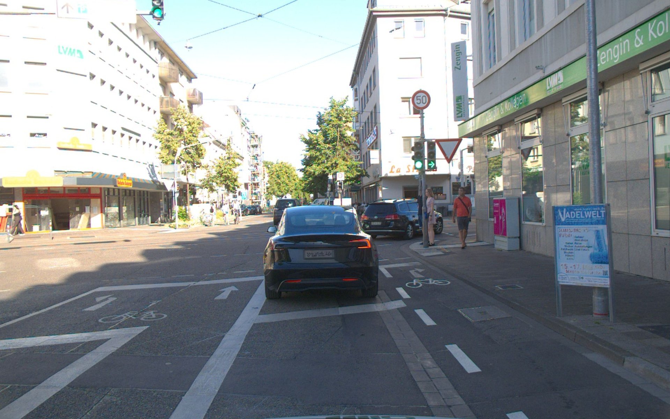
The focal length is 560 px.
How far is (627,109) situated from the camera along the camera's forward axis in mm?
9494

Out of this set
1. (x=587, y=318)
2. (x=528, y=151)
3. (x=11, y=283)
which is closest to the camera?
(x=587, y=318)

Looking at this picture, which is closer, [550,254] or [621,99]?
[621,99]

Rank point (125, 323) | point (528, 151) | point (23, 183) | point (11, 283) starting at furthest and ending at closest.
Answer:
point (23, 183), point (528, 151), point (11, 283), point (125, 323)

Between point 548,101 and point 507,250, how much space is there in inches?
153

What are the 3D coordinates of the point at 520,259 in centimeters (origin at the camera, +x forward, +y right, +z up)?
(1234, 407, -105)

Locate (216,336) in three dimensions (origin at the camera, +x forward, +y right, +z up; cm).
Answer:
(670, -140, -143)

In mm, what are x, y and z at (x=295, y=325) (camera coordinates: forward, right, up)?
(7203, -504, -1417)

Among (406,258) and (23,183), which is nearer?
(406,258)

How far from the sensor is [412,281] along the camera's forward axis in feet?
34.5

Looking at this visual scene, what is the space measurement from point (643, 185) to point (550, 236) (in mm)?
3958

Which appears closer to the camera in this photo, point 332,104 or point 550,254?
point 550,254

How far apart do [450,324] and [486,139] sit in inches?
441

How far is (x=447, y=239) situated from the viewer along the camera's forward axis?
19567 mm

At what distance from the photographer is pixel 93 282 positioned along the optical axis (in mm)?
11771

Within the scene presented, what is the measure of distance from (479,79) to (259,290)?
11.1 meters

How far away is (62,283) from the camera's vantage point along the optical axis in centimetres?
1190

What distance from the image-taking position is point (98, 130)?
37389 millimetres

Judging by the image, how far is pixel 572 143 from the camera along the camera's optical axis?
38.0ft

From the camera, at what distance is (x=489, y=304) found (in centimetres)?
802

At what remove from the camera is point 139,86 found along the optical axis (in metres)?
46.7

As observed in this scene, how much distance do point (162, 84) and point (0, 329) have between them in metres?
50.2

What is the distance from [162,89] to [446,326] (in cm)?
5240
